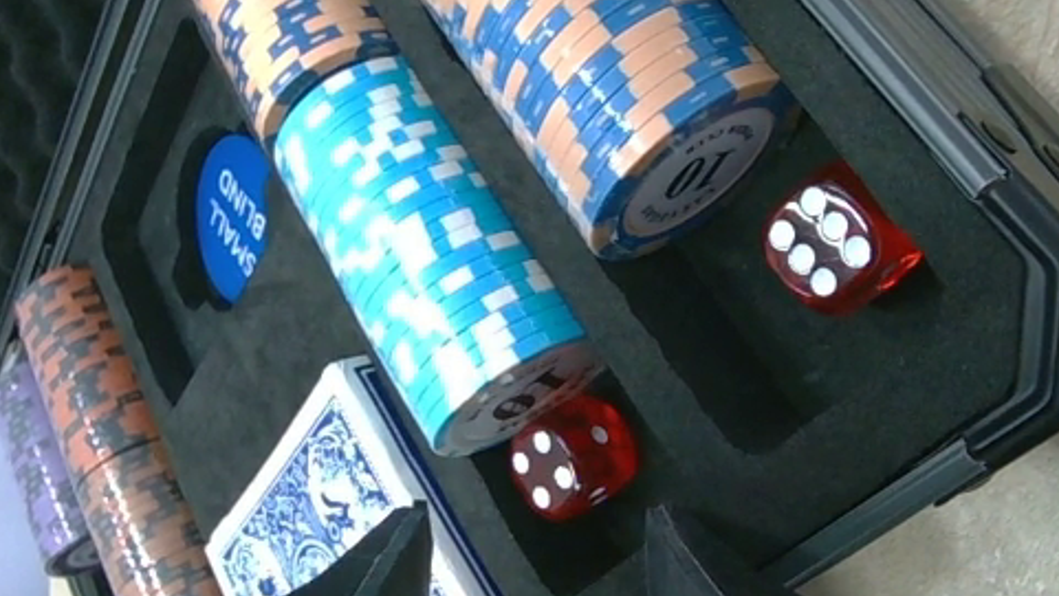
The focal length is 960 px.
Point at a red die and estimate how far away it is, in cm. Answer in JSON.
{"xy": [573, 449], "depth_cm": 17.4}
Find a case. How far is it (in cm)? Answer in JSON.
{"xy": [820, 423], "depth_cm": 13.5}
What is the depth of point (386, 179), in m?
0.170
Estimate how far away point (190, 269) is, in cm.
28.6
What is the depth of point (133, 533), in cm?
26.5
